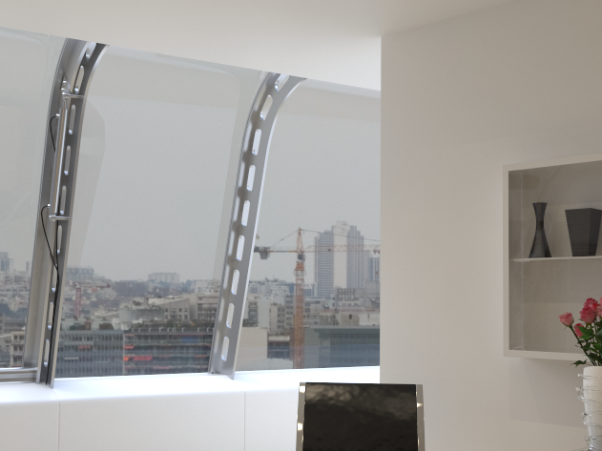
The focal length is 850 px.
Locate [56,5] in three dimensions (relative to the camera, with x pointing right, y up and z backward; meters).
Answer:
(-1.28, 1.15, -4.43)

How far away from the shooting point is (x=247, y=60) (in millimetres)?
5440

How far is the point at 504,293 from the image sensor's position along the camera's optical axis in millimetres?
4084

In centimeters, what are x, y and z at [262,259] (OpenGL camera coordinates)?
(-33, -30, -733)

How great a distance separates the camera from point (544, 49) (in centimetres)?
422

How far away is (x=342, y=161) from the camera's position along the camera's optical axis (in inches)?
297

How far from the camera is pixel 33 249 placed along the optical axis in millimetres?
6265

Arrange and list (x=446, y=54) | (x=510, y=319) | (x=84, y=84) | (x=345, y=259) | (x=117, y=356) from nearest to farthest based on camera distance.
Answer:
1. (x=510, y=319)
2. (x=446, y=54)
3. (x=84, y=84)
4. (x=117, y=356)
5. (x=345, y=259)

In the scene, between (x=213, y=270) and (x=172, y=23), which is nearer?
(x=172, y=23)

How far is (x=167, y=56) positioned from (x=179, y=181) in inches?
40.9

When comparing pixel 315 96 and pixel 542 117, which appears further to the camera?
pixel 315 96

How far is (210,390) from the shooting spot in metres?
6.75

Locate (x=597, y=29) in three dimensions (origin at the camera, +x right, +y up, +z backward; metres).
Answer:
(1.38, 0.92, -4.04)

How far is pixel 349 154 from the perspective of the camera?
7564 millimetres

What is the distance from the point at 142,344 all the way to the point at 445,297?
10.6 feet

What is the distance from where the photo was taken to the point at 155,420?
6439mm

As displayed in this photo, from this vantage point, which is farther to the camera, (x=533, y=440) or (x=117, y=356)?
(x=117, y=356)

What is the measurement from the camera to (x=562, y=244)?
3895 millimetres

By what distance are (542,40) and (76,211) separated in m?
3.68

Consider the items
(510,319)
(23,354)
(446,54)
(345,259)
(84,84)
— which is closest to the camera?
(510,319)

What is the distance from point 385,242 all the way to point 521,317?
3.42 ft

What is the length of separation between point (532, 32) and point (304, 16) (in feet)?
3.90

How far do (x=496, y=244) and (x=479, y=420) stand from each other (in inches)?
35.4
